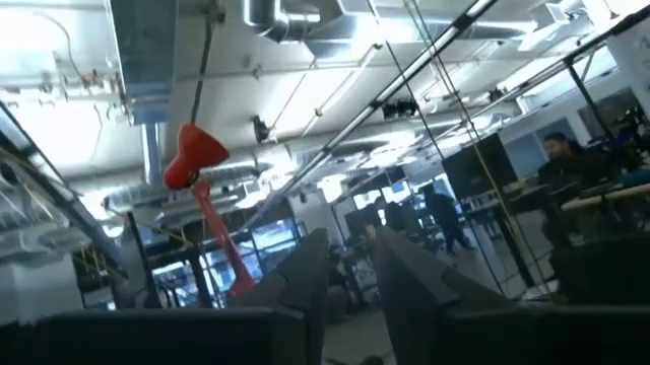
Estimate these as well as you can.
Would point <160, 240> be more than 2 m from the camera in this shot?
Yes
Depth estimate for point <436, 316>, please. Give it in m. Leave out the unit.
0.06
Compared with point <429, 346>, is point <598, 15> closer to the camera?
No
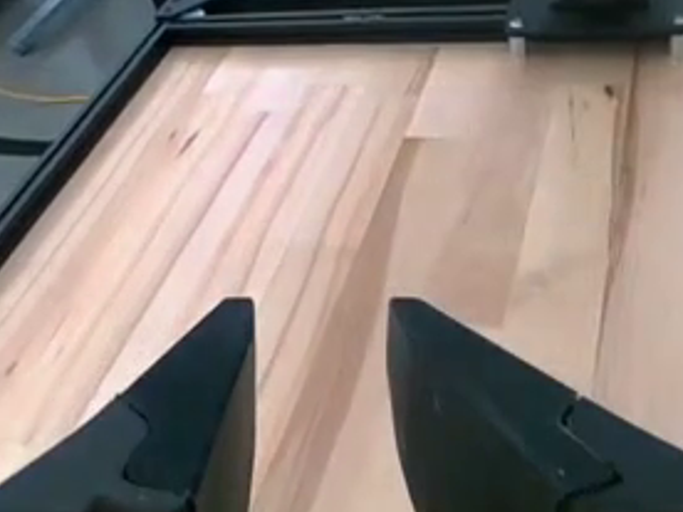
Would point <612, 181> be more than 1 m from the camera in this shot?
No
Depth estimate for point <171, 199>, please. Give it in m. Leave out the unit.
0.56
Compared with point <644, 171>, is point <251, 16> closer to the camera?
No
